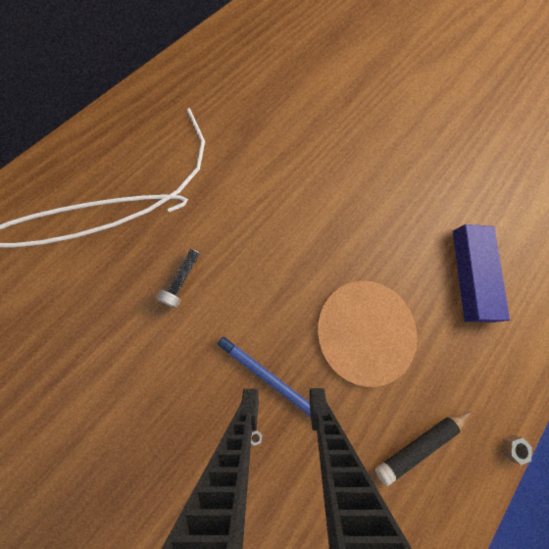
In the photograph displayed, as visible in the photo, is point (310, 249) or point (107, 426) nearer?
point (107, 426)

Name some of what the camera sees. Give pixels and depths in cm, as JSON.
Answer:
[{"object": "pen", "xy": [265, 374], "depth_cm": 26.7}, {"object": "coaster", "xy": [367, 333], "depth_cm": 29.4}, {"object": "nut", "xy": [260, 437], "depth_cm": 25.9}, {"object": "bolt", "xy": [178, 281], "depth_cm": 26.9}, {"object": "marker", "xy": [420, 448], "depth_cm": 26.8}, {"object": "block", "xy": [480, 274], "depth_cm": 30.9}]

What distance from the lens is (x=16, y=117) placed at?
481 mm

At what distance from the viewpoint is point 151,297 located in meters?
0.276

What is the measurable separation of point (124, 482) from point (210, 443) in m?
0.066

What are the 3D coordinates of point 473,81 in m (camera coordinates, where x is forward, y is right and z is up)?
(0.392, 0.237, 0.230)

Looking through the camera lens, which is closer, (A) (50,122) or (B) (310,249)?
(B) (310,249)

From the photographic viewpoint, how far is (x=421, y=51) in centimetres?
39.0

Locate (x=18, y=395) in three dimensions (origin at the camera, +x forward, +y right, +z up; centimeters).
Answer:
(24.4, -19.1, -9.0)

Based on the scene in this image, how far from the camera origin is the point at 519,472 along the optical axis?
0.290 meters

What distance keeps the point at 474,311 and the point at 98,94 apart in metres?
0.656

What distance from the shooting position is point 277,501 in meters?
0.255

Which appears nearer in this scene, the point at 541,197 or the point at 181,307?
the point at 181,307

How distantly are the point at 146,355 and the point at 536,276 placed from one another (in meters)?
0.389

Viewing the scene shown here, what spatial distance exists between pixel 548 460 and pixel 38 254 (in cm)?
171.2

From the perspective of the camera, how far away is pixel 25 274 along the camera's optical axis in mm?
264

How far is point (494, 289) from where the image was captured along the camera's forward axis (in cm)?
30.7

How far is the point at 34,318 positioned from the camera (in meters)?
0.258
